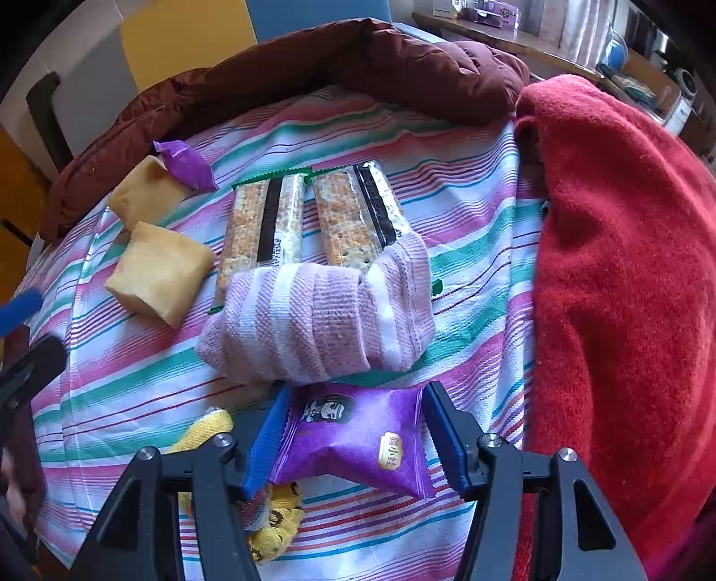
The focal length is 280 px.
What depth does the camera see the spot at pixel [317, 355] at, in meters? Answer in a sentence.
Relative to the camera, the spot at pixel [317, 355] sits at a depth of 0.100 meters.
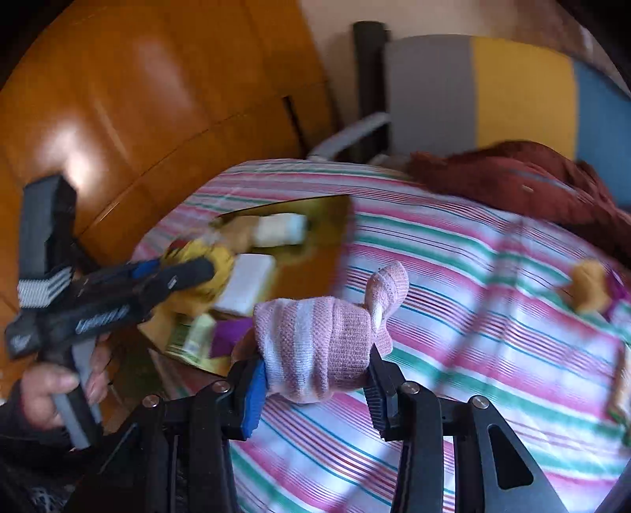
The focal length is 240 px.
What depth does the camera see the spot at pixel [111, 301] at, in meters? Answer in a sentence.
Relative to the camera, the spot at pixel [111, 301] sits at a depth of 0.099 meters.
